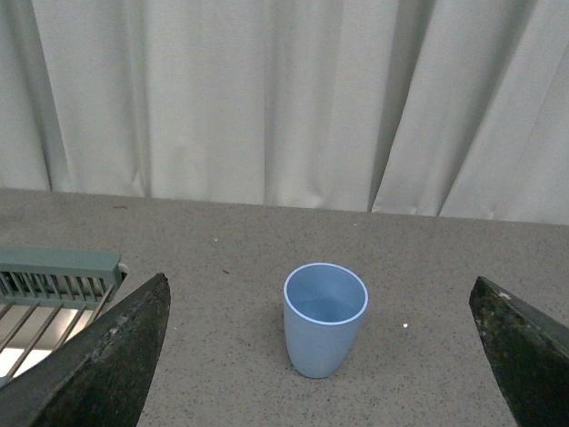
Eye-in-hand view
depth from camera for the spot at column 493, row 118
Relative to the camera, the spot at column 493, row 118 sits at a depth of 547 mm.
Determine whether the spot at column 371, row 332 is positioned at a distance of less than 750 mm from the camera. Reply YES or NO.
YES
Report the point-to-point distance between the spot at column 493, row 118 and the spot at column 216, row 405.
The actual distance between the spot at column 493, row 118 and the spot at column 216, row 405 is close to 542 mm.
